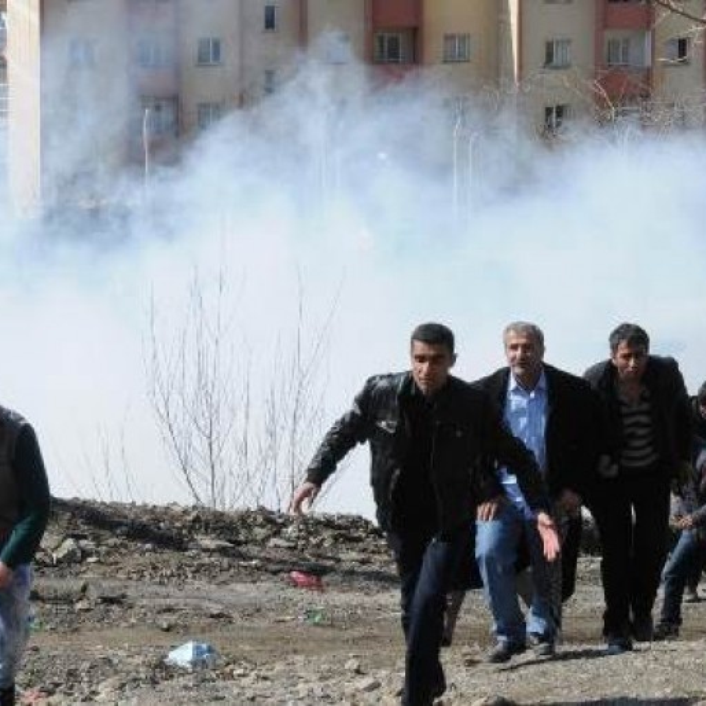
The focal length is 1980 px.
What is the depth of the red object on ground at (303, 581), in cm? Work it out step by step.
Edges: (289, 577), (323, 584)
Physical span ≈ 22.7 cm
Apparent span = √((323 - 289)² + (584 - 577)²) = 35 px
Depth = focal length · physical span / apparent span = 1980 · 22.7 / 35 = 1284.2 cm
